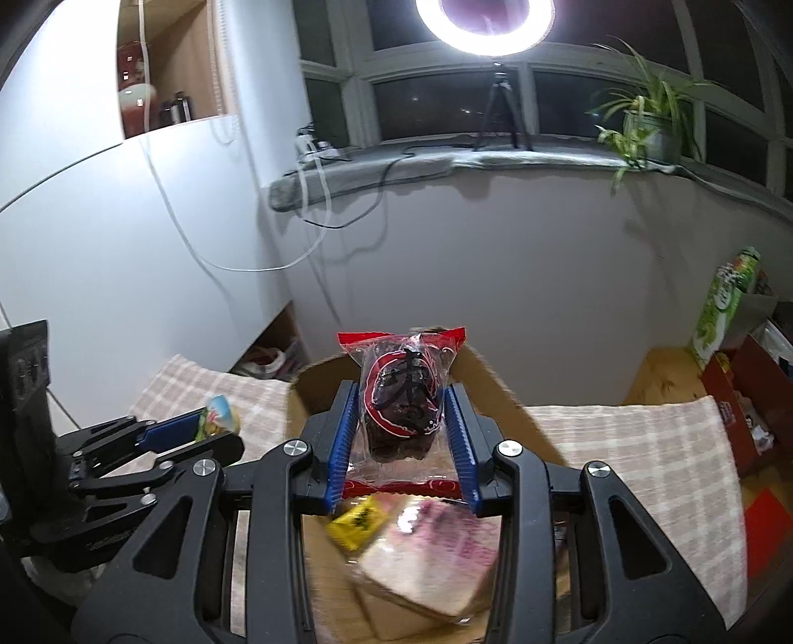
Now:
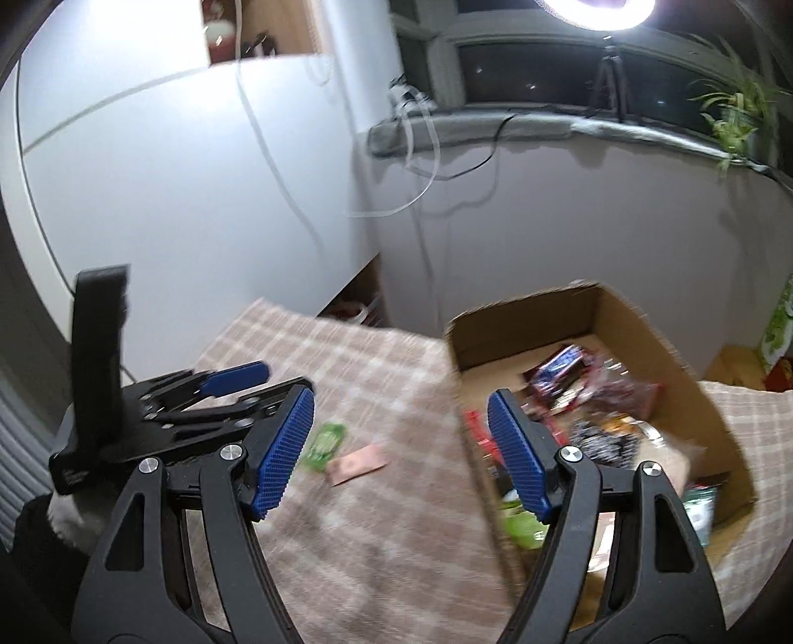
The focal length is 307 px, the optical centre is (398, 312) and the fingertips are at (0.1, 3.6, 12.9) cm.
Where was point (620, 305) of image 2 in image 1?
[462, 346]
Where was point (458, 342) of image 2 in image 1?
[306, 393]
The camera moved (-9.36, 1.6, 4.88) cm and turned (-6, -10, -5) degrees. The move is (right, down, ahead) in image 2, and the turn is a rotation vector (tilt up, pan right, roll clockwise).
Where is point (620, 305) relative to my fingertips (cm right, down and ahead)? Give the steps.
Same point in image 1: (462, 346)
Lens distortion: too large to triangulate
Estimated depth ≈ 22.3 cm
Right of the camera ≈ 20.0 cm
Down from the camera ≈ -0.7 cm
From the fingertips = (right, down, depth) - fingertips = (20.0, -0.7, 22.3) - (0.1, 3.6, 12.9) = (19.9, -4.3, 9.4) cm
Between the fingers? no
